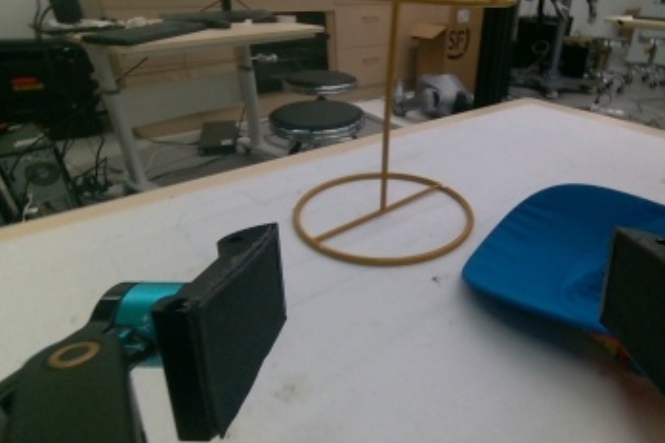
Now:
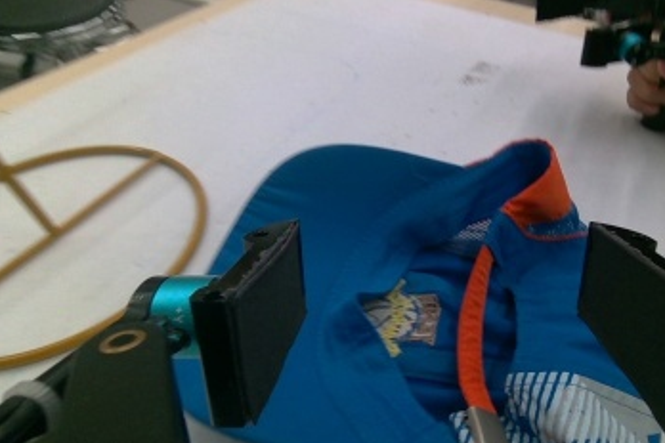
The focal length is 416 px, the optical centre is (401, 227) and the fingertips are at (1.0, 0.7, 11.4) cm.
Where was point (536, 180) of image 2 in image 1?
out of view
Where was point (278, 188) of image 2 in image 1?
[532, 206]
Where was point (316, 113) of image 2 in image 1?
[543, 182]
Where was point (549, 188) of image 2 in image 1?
out of view
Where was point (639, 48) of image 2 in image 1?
out of view
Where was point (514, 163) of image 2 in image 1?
out of view
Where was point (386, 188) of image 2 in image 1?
[617, 217]
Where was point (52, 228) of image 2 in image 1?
[383, 207]
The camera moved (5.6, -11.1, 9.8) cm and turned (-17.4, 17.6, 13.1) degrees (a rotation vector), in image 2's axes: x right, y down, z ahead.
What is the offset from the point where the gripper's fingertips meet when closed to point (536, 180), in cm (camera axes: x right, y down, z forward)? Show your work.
Match in image 1: out of view, so can't triangulate
Depth by eye ≈ 23.0 cm
Right of the camera = (x - centre x) × depth / focal length = (536 - 401) × 23.0 / 416 = 7.5 cm
Down from the camera = (y - centre y) × depth / focal length = (180 - 227) × 23.0 / 416 = -2.6 cm
Offset = (right, down, depth) - fingertips = (7.5, -2.6, 23.0) - (1.0, 0.7, 11.4) = (6.5, -3.3, 11.6) cm
Between the fingers? no
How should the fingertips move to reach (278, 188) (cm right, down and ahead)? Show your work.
Match in image 1: (532, 206)
Lens distortion: small
With the camera's turn undone = (532, 206) rotated by (17.4, -17.6, -13.1) degrees = (382, 61)
Shift in y = 61 - 188 = -127 px
Pixels from centre = 61 - 227 = -166 px
Depth = (focal length × move down - pixels from centre × move ahead) / shift = (416 × (-11.1) - (-166) × 9.8) / (-127) = (-4617.6 - (-1626.8)) / (-127) = -2990.8 / (-127) = 23.5 cm
Right of the camera = (x - centre x) × depth / focal length = (278 - 401) × 23.5 / 416 = -6.9 cm
Down from the camera = (y - centre y) × depth / focal length = (188 - 227) × 23.5 / 416 = -2.2 cm
Offset = (right, down, depth) - fingertips = (-6.9, -2.2, 23.5) - (1.0, 0.7, 11.4) = (-7.9, -2.9, 12.1) cm
Between the fingers? no
